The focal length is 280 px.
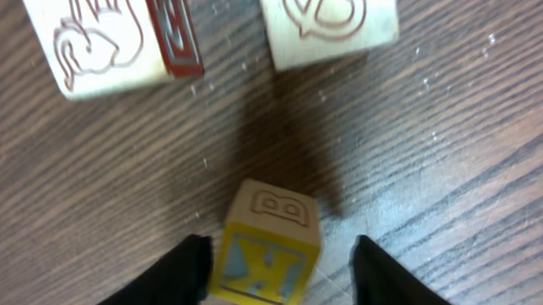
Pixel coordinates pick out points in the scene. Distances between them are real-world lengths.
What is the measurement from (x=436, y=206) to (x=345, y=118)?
0.049 m

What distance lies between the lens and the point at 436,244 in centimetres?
10.9

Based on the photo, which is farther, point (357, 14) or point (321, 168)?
point (321, 168)

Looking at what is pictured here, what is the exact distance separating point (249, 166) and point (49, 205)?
0.302ft

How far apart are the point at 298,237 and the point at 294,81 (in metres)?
0.051

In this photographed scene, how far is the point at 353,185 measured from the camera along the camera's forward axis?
0.105 metres

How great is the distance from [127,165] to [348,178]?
0.088m

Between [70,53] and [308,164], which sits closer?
[70,53]

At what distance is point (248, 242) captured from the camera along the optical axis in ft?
0.273

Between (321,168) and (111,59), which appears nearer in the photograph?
(111,59)

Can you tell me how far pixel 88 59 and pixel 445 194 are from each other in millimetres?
122

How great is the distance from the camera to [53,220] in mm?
123

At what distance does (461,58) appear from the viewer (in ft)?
0.289

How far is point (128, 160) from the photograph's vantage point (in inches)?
4.35

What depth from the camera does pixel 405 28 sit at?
0.286ft

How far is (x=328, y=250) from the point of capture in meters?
0.114

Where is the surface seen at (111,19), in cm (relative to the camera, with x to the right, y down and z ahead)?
(-3.8, -3.2, 6.6)

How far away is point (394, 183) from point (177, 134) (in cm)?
8.4

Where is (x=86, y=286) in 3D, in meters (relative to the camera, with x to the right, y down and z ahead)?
(-0.090, 0.065, 0.133)

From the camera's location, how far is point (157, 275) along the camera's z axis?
65 millimetres

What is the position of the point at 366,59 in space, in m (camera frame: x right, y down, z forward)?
(0.031, -0.031, 0.091)
